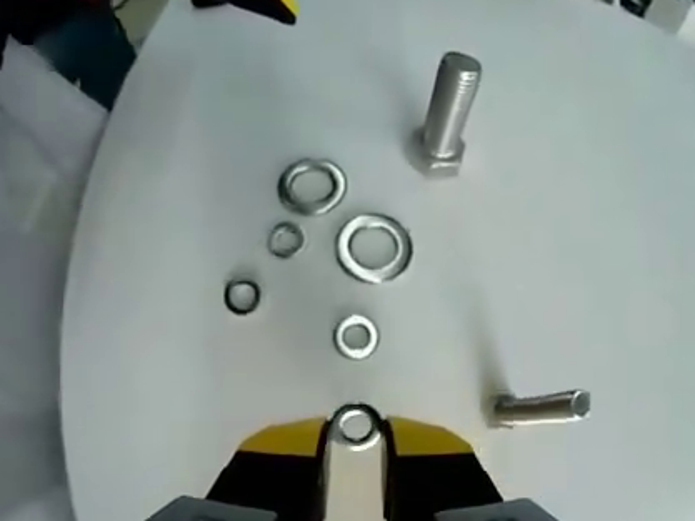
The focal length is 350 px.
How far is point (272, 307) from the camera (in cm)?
15.6
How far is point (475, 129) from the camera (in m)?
0.200
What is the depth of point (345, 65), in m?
0.228
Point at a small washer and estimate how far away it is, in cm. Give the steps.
Location: (354, 320)
Edge pixels: (334, 337), (377, 337)
Apparent span = 377 − 334 = 43 px
Physical span ≈ 1.9 cm
Distance from the camera = focal length × physical span / apparent span = 350 × 1.9 / 43 = 15.5 cm
